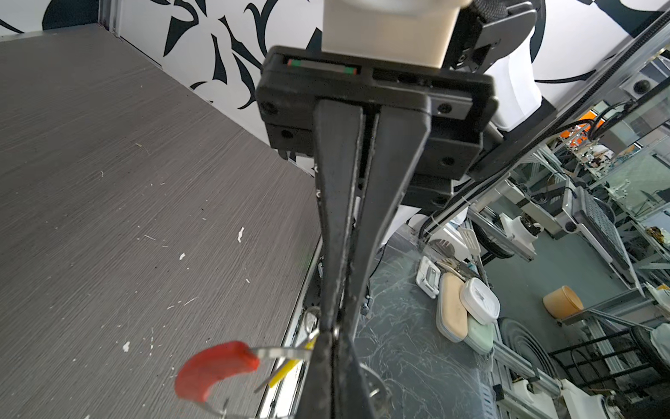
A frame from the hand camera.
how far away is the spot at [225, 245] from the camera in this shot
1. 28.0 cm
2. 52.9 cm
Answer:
2.
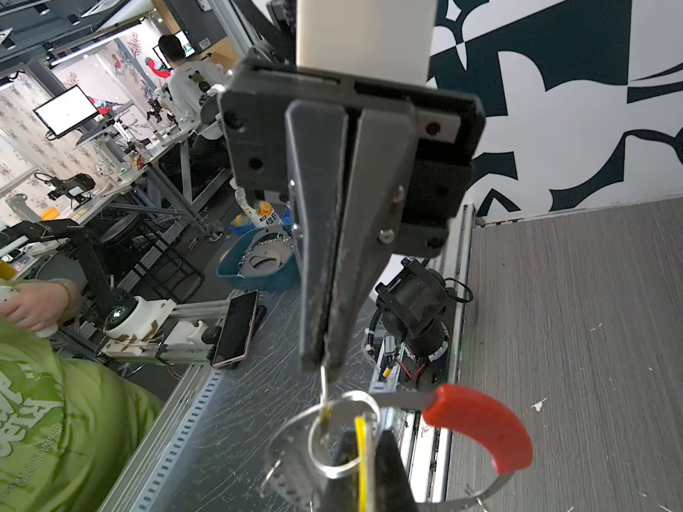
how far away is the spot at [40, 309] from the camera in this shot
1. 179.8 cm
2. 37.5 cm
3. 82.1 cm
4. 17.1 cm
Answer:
3.
